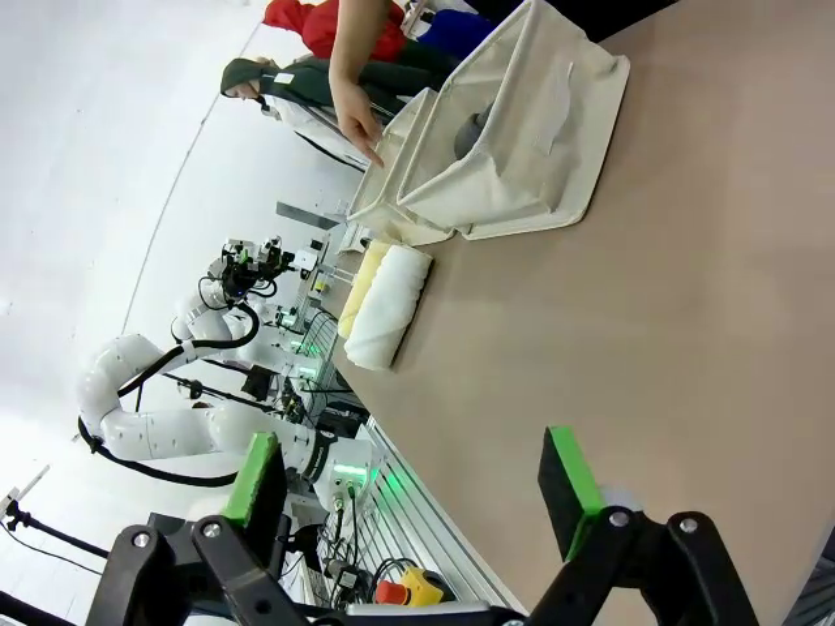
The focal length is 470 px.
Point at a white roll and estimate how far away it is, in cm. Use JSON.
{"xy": [386, 312], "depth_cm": 74.8}
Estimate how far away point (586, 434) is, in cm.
33.7
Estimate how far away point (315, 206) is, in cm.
455.5
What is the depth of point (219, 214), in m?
4.23
